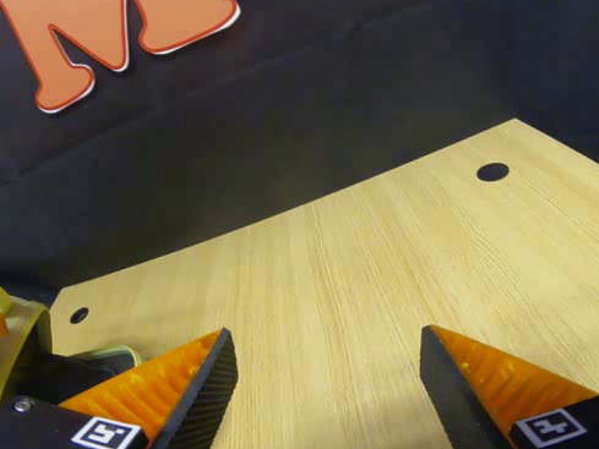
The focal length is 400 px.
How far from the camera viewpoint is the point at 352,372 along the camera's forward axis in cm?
39.5

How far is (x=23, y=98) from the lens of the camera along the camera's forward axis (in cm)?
46.8

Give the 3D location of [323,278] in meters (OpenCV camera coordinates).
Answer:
(0.033, 0.085, 0.538)

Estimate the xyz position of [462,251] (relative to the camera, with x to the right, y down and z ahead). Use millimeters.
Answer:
(206, 44, 468)

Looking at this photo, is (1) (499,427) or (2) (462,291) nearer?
(1) (499,427)

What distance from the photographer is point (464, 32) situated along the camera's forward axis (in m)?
0.510

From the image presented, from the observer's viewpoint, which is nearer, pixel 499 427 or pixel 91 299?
pixel 499 427

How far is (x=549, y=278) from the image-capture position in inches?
14.71

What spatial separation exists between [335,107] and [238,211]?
0.877 ft

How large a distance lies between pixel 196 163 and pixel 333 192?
24.9 centimetres

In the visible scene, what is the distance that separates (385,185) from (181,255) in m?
0.406

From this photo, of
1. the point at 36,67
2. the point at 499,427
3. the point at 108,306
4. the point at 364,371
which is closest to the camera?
the point at 499,427

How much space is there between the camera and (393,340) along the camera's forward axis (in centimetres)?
40.8

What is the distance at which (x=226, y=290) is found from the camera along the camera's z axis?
596mm

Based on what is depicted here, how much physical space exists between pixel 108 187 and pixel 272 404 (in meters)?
0.467

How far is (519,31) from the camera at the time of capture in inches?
20.16

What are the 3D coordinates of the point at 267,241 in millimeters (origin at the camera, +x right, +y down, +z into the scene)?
(-54, 34, 661)

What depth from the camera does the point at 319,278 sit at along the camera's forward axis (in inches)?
21.32

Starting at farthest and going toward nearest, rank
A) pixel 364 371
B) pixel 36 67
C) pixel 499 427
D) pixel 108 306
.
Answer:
pixel 108 306, pixel 36 67, pixel 364 371, pixel 499 427

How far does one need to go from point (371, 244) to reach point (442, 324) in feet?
0.625

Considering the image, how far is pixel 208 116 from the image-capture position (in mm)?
553

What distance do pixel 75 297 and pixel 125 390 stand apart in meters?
0.782

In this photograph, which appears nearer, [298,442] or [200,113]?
[298,442]
